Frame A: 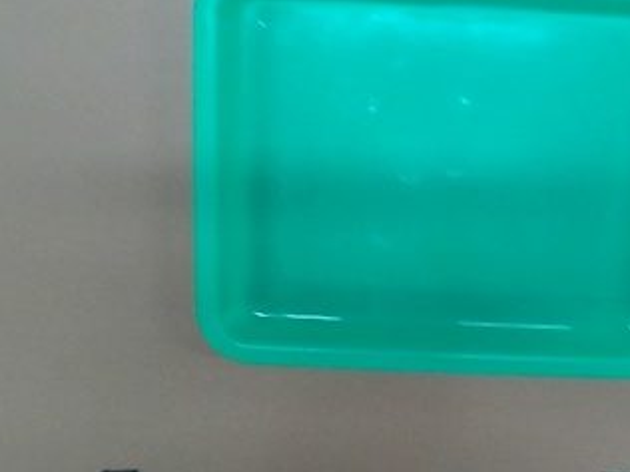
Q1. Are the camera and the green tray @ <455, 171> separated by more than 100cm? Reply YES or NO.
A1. NO

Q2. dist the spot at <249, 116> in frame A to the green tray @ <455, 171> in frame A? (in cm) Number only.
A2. 14.2

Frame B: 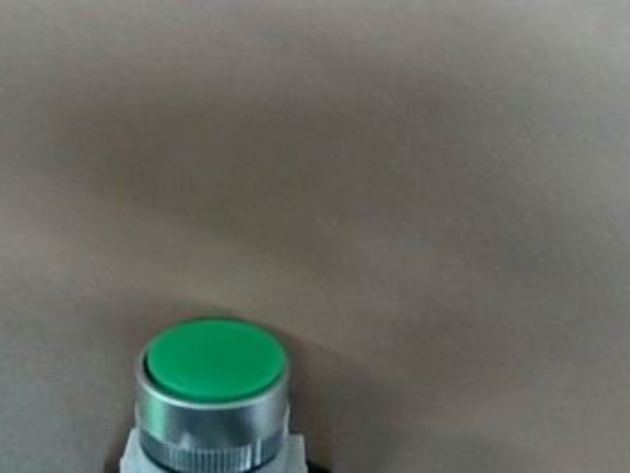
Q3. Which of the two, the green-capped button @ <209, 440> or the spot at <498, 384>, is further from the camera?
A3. spot at <498, 384>

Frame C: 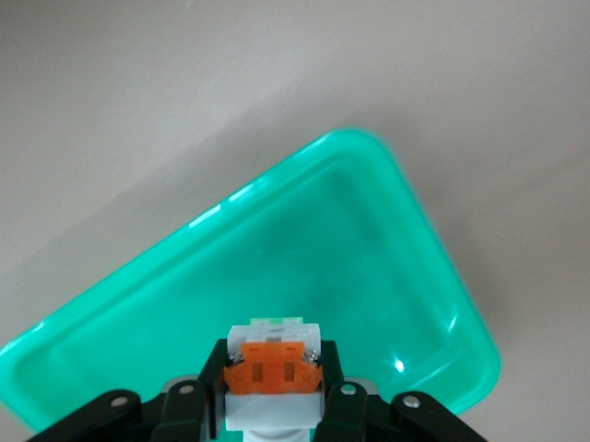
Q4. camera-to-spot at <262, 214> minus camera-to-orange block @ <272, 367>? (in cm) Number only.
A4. 15.1

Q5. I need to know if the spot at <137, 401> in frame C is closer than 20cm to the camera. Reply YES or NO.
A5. YES

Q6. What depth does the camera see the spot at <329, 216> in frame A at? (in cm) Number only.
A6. 53.0

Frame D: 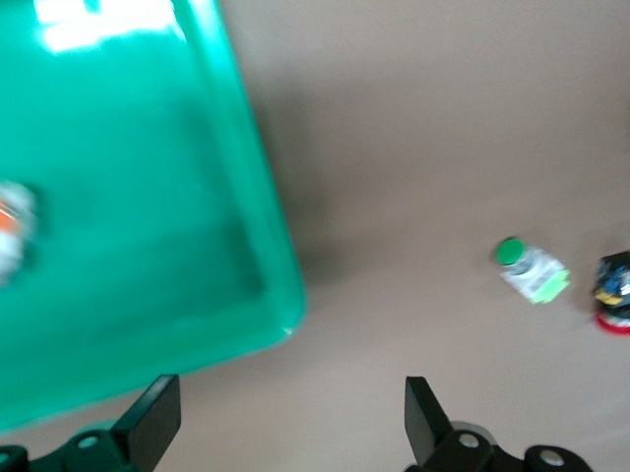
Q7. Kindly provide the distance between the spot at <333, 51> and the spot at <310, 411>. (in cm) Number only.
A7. 31.1

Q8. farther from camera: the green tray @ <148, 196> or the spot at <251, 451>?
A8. spot at <251, 451>

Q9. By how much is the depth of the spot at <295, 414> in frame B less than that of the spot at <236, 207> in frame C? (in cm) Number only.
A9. 10.0

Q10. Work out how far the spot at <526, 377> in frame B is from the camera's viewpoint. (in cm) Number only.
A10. 14.7

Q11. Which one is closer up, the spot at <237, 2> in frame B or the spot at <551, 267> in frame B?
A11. spot at <237, 2> in frame B

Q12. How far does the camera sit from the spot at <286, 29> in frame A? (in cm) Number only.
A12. 50.4

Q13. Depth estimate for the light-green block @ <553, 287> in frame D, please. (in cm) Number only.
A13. 32.4

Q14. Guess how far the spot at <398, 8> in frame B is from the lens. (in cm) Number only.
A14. 11.7

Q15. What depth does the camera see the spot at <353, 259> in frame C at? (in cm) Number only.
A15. 29.2

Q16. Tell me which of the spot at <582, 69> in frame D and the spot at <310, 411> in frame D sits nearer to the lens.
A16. spot at <582, 69> in frame D

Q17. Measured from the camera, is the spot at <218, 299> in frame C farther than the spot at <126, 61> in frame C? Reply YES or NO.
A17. YES

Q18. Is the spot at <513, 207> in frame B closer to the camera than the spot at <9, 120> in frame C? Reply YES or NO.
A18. YES

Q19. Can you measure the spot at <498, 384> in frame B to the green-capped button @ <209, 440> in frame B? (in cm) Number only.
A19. 6.1

